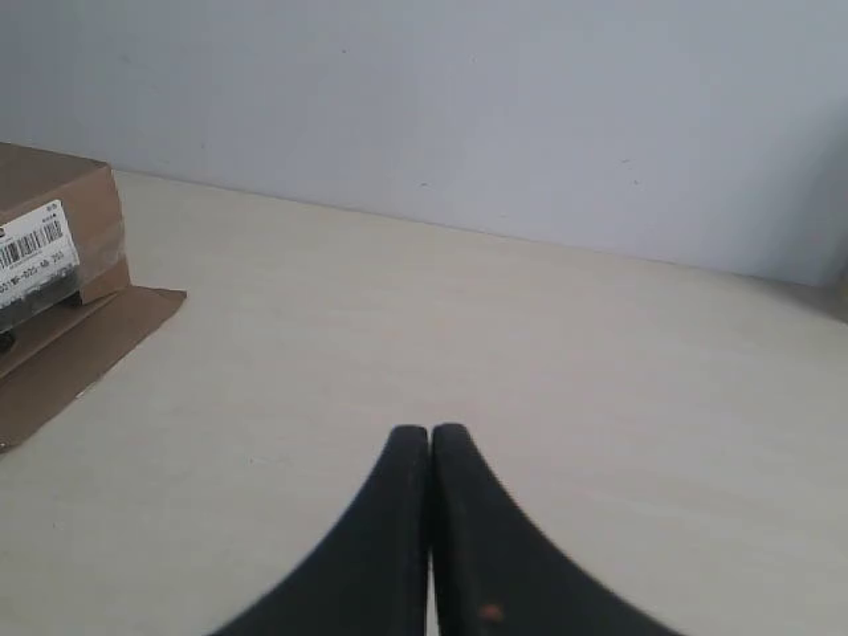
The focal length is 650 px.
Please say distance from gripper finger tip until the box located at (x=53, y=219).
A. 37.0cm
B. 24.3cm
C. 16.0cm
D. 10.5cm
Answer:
A.
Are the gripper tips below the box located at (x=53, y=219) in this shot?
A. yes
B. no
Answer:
A.
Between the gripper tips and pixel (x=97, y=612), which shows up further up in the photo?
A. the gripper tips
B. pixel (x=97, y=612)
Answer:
A.
